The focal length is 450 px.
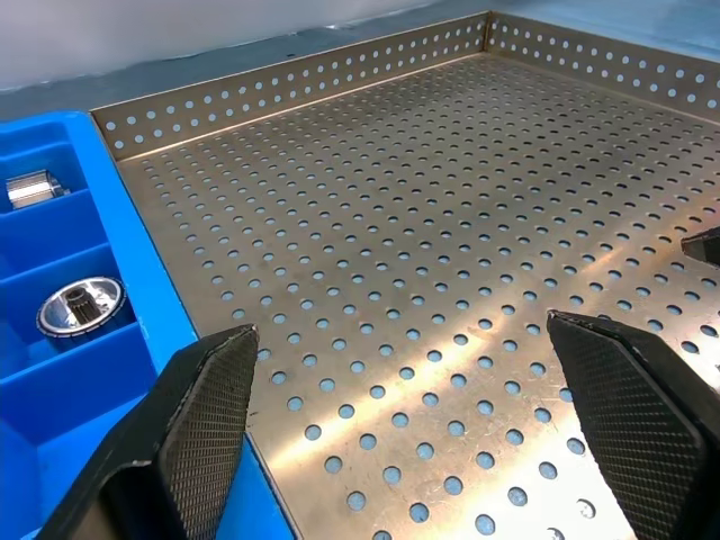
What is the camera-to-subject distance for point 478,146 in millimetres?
359

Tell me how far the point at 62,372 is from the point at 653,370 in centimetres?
18.9

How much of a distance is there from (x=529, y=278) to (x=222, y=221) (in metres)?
0.20

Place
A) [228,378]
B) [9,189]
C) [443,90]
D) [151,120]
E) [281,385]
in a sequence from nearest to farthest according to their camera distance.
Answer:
1. [228,378]
2. [281,385]
3. [9,189]
4. [151,120]
5. [443,90]

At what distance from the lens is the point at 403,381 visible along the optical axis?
8.20 inches

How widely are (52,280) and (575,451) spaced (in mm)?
246

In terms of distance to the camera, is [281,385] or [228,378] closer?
[228,378]

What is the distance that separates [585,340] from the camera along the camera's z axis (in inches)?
3.58

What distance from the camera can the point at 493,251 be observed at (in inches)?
10.57

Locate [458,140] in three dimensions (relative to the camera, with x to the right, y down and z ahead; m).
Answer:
(0.081, -0.112, 0.370)

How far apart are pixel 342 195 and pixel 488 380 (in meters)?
0.17

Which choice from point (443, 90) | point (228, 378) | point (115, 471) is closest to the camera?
point (115, 471)

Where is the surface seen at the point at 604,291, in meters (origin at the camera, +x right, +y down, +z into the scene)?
(0.133, 0.010, 0.241)

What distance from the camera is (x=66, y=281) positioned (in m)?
0.21

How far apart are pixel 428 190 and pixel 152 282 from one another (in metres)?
0.21

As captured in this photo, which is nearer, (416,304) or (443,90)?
(416,304)

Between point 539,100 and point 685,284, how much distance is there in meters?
0.24

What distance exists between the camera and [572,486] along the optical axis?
17.1cm

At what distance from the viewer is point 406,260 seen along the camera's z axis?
266 mm

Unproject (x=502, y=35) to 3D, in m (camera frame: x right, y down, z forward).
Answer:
(0.154, -0.262, 0.482)

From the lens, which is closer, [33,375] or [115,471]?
[115,471]

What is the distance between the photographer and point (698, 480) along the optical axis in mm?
62

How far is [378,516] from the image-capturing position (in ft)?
0.54
